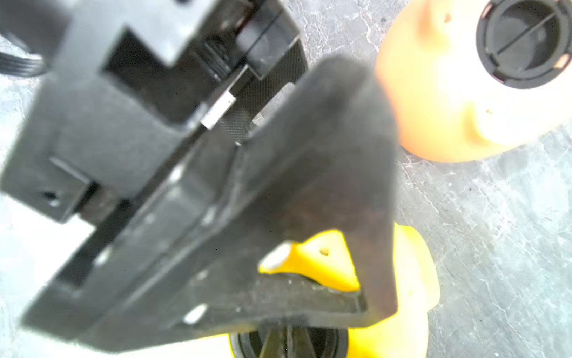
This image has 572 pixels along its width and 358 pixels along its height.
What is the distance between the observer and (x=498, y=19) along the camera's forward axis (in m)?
0.109

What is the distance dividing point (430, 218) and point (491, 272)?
0.068 meters

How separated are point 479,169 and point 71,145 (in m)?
0.261

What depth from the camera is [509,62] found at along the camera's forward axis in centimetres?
11.0

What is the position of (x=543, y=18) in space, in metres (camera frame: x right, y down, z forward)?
(0.115, -0.067, 0.108)

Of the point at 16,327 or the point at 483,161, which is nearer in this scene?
the point at 16,327

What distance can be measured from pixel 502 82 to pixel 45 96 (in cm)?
15.8

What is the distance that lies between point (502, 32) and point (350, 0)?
13.0 cm

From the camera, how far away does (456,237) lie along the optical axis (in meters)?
0.197

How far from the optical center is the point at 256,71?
0.082m

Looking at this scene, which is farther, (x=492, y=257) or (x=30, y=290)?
(x=492, y=257)

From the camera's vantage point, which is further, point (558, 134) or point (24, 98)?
point (558, 134)

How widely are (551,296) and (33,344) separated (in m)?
0.409

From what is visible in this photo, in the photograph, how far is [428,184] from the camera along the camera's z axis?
198mm

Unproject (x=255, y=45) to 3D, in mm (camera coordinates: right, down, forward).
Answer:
(-10, -41, 79)

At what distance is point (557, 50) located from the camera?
0.353 ft

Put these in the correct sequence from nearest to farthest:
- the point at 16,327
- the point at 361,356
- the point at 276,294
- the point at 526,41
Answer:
the point at 276,294 → the point at 361,356 → the point at 526,41 → the point at 16,327

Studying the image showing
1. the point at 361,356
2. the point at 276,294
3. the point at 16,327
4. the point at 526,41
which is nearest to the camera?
the point at 276,294

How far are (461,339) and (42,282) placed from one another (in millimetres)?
323

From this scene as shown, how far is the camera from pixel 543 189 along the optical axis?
0.208 m

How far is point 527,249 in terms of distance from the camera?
0.202 m

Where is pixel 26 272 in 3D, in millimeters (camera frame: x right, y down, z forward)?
(-184, 62, 163)

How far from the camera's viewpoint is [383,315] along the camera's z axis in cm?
7.6
